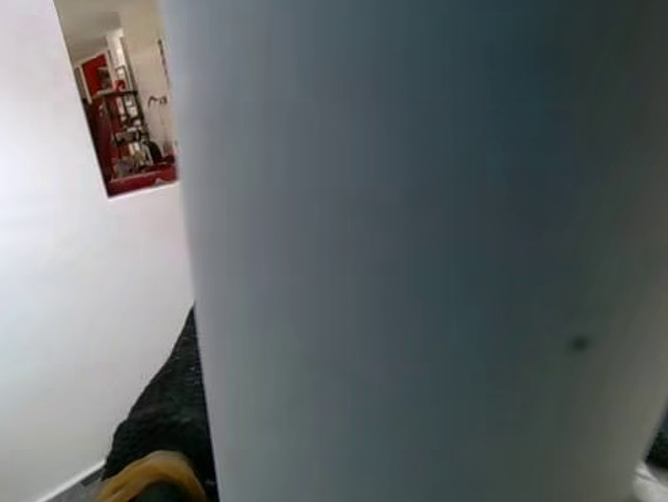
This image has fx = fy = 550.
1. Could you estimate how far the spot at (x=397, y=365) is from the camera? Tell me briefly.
About 5.6 cm.
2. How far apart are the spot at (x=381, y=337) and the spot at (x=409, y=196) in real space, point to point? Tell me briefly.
They're about 1.5 cm apart.
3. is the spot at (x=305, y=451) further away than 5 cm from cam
Yes.
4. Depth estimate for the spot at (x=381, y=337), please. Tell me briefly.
It's about 5.5 cm away.
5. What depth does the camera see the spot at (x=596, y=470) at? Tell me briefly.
About 6.4 cm.
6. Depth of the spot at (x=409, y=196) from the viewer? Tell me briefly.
Estimated at 5.0 cm.
